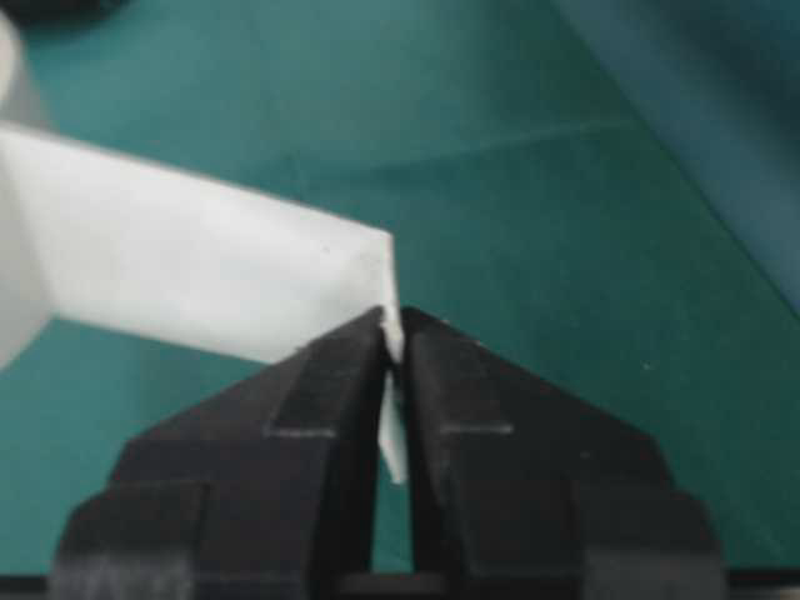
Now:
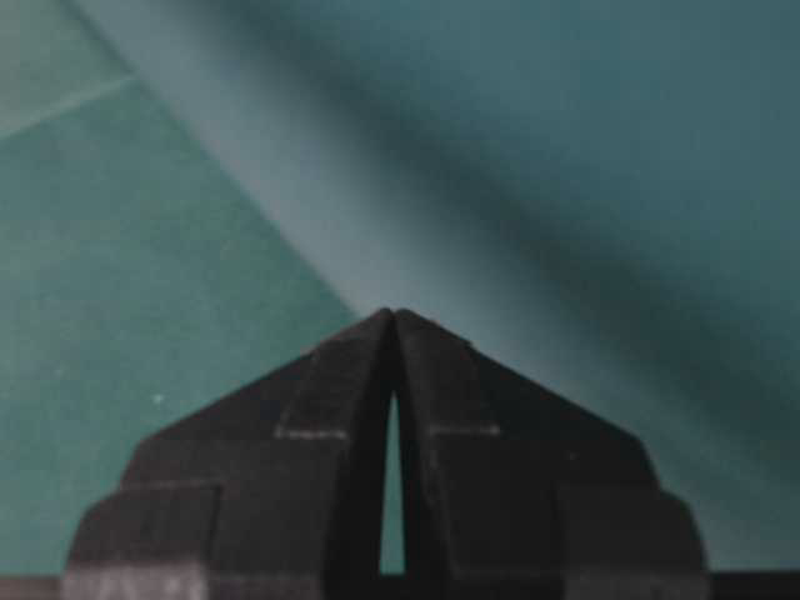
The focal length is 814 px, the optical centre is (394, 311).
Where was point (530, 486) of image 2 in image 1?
on the gripper
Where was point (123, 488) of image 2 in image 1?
on the gripper
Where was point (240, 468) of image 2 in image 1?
on the gripper
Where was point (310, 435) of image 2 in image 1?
on the gripper
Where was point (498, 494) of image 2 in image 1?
on the gripper
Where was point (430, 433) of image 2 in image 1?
on the gripper
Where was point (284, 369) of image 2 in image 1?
on the gripper
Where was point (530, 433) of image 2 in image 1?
on the gripper
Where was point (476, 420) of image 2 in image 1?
on the gripper
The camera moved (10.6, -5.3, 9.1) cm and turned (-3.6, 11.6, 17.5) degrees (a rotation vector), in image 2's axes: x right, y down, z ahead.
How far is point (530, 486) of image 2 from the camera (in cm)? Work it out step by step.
Same point in image 1: it moves with the camera, so can't triangulate
Depth by eye ≈ 8.1 cm
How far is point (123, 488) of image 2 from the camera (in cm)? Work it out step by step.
Same point in image 1: it moves with the camera, so can't triangulate
Depth by eye ≈ 8.1 cm
